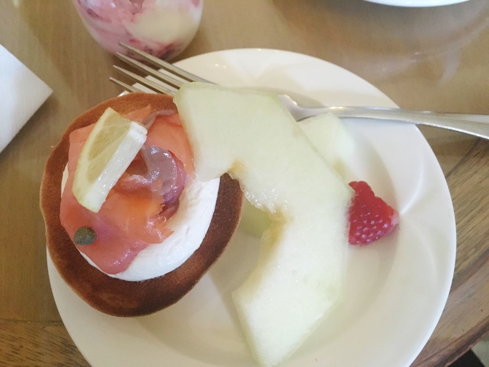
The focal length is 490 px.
Do you know how wide the white dollop of cream is (centimeters)? 6.5
Do you know how wide the lemon wedge is (centimeters)? 1.8
Do you know how wide the browned pancake is (centimeters)? 9.2
How far does the camera sit from the white dollop of cream (centimeters)? 20.4
